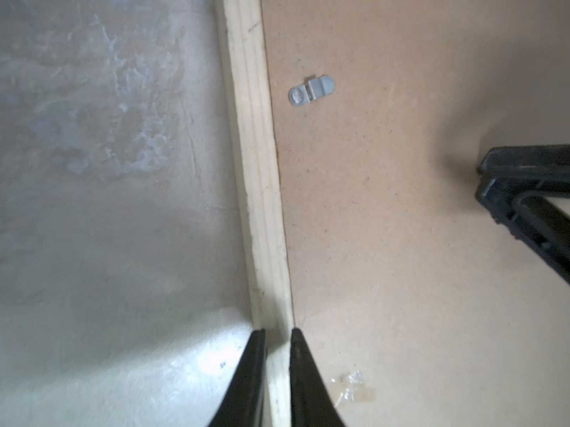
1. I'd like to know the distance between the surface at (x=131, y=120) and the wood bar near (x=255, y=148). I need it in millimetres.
Approx. 51 millimetres
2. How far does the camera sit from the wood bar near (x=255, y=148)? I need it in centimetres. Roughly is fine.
Approx. 10 centimetres
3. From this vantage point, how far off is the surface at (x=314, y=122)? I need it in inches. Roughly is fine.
Approx. 5 inches
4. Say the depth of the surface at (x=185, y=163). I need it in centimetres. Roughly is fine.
Approx. 10 centimetres
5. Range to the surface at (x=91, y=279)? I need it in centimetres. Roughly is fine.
Approx. 9 centimetres
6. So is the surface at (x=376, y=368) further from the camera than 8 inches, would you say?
Nope
